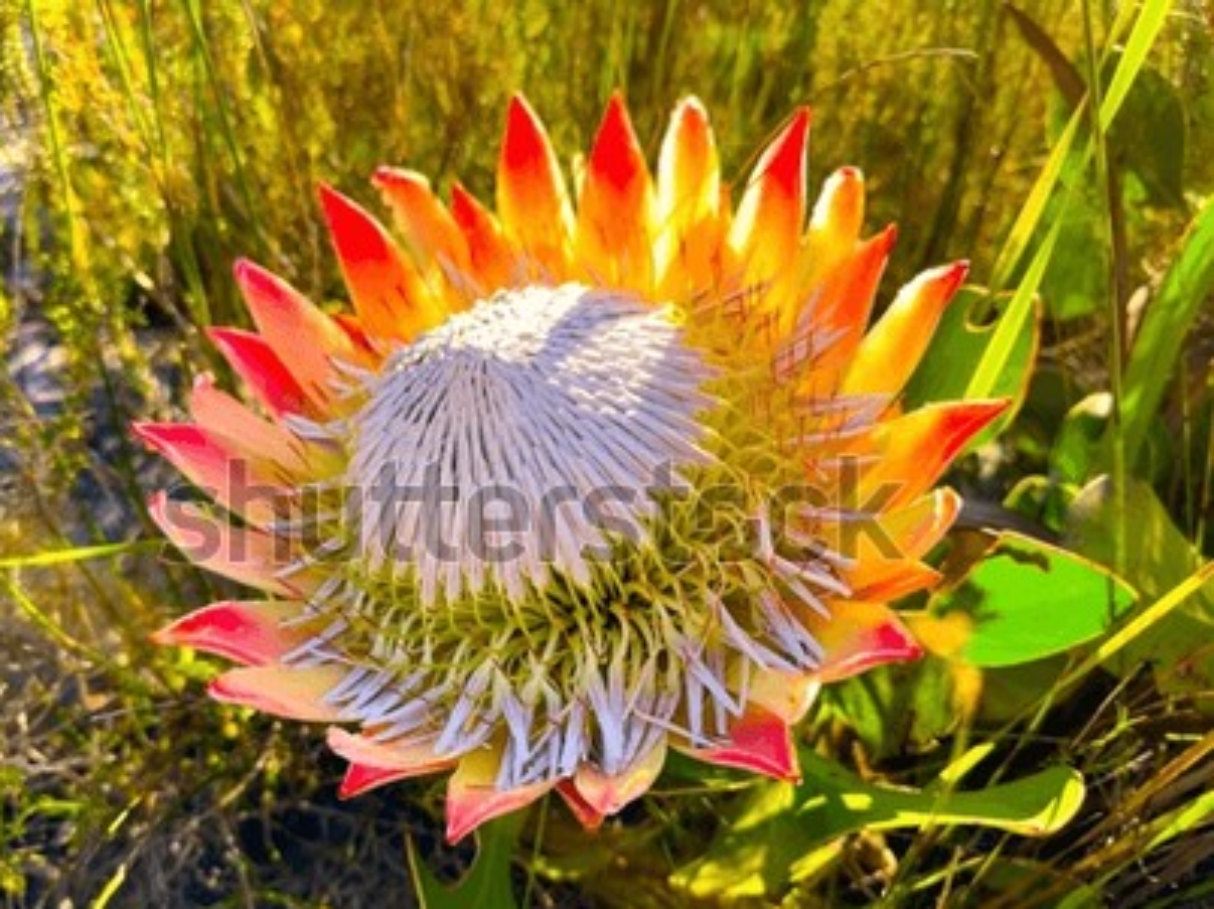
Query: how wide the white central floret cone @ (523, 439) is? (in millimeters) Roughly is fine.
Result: 77 mm
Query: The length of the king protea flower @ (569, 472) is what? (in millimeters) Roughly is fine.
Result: 182 mm
